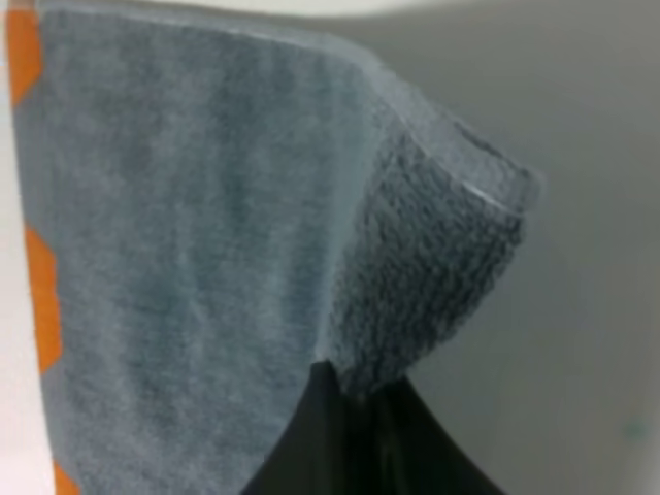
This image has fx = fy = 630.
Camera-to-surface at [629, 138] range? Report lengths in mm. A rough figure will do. 226 millimeters
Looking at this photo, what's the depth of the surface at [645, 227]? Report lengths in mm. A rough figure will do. 233 millimeters
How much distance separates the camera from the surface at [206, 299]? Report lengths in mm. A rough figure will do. 293 millimeters
